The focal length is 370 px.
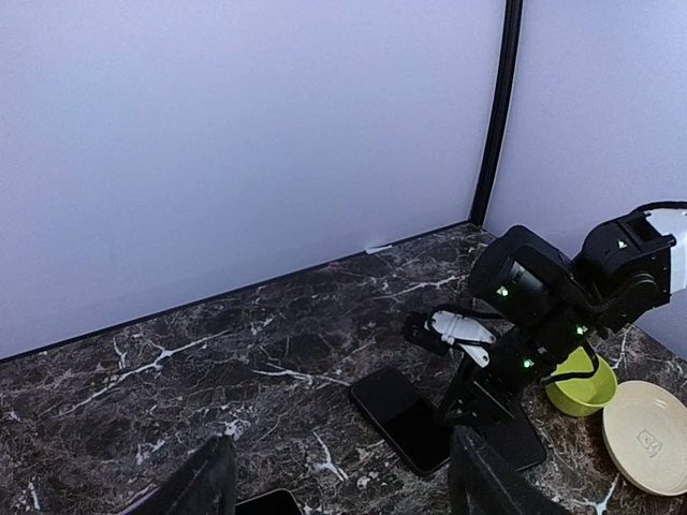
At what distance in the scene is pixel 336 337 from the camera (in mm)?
531

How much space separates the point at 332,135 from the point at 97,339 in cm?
50.7

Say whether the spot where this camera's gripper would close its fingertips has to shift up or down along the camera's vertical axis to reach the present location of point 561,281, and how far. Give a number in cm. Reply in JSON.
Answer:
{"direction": "up", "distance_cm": 3.6}

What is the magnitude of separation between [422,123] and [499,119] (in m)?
0.255

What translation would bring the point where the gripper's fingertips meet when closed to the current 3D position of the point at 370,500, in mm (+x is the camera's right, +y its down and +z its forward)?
(34, 194, 229)

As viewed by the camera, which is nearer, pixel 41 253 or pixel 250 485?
pixel 250 485

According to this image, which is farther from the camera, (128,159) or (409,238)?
(409,238)

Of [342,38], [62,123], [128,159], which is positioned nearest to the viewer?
[62,123]

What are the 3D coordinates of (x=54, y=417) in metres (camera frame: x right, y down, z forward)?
(-0.365, 0.206, 0.350)

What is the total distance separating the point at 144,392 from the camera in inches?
16.26

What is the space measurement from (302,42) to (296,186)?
238 mm

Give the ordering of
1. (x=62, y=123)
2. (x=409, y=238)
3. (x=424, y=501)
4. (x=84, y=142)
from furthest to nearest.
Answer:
(x=409, y=238), (x=84, y=142), (x=62, y=123), (x=424, y=501)

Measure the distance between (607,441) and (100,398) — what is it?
65.2 centimetres

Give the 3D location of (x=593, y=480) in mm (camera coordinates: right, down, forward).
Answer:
(314, 269, 315)

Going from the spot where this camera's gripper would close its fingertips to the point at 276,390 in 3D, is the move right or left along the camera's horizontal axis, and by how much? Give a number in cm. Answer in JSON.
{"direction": "left", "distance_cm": 7.7}

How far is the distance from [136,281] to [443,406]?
0.473 metres

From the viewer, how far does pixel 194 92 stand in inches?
17.56

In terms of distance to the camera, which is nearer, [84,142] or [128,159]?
[84,142]

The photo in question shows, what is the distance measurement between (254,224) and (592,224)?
2.305ft

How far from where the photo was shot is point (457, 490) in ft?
0.275

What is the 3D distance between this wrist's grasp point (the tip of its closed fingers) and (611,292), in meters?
0.258

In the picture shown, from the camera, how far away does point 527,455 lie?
35.0cm

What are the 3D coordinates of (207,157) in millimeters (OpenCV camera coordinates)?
(-186, -148, 502)

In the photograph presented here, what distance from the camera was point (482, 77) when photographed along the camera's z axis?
728 millimetres

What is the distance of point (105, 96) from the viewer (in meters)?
0.379

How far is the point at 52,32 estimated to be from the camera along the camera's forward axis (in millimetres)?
297

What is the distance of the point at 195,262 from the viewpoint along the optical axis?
569mm
